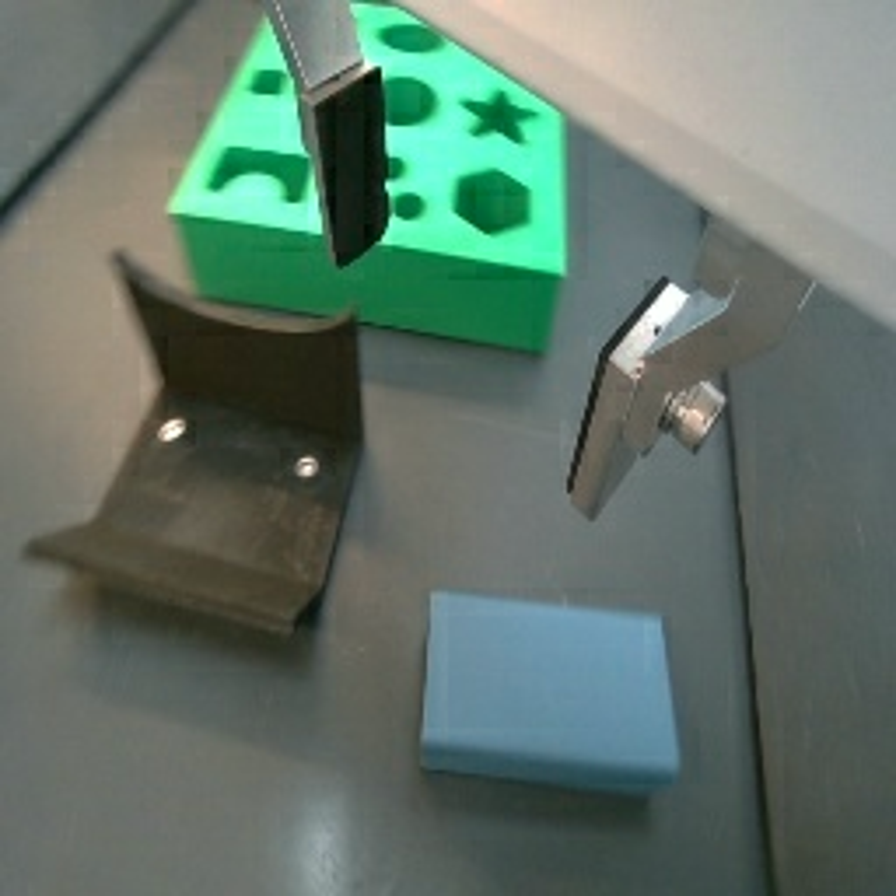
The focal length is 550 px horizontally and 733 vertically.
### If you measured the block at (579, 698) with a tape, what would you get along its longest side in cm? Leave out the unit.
9.7

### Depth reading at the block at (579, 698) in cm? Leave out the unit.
21.8

